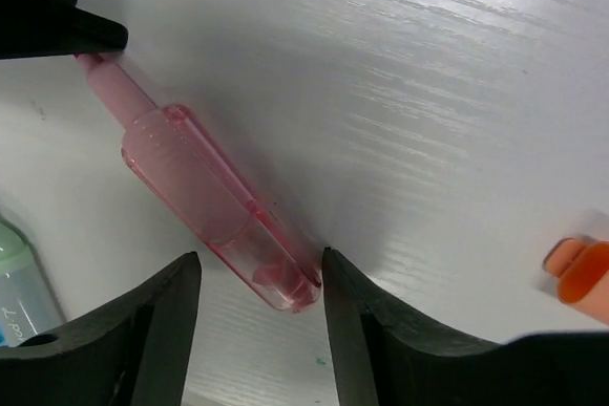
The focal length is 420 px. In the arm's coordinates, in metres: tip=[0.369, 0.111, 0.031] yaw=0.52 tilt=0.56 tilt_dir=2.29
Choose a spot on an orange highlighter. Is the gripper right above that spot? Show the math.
Orange highlighter: at (578, 262)
Going straight down, the gripper lands at: (260, 259)
Offset right in the picture ≈ 0.106 m
Offset up in the picture ≈ 0.004 m
Picture right, in the arm's axes = (cos(yaw), sin(yaw)) = (cos(0.52), sin(0.52)) = (0.868, 0.497)
Picture up, in the arm's axes = (-sin(yaw), cos(yaw)) = (-0.497, 0.868)
Move = offset right × picture right + offset up × picture up = 0.106 × (0.868, 0.497) + 0.004 × (-0.497, 0.868) = (0.090, 0.056) m
Target = tip + move = (0.369, 0.111) + (0.090, 0.056) = (0.459, 0.167) m
Distance to move = √(0.090² + 0.056²) = 0.106 m
Lined up (within 0.02 m)? 0.106 ≥ 0.02, so no
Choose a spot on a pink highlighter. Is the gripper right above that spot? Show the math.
Pink highlighter: at (169, 150)
Going straight down, the gripper lands at: (260, 259)
Offset right in the picture ≈ -0.026 m
Offset up in the picture ≈ 0.040 m
Picture right, in the arm's axes = (cos(yaw), sin(yaw)) = (cos(0.52), sin(0.52)) = (0.868, 0.497)
Picture up, in the arm's axes = (-sin(yaw), cos(yaw)) = (-0.497, 0.868)
Move = offset right × picture right + offset up × picture up = -0.026 × (0.868, 0.497) + 0.040 × (-0.497, 0.868) = (-0.042, 0.022) m
Target = tip + move = (0.369, 0.111) + (-0.042, 0.022) = (0.327, 0.133) m
Distance to move = √((-0.042)² + 0.022²) = 0.047 m
Lined up (within 0.02 m)? 0.047 ≥ 0.02, so no
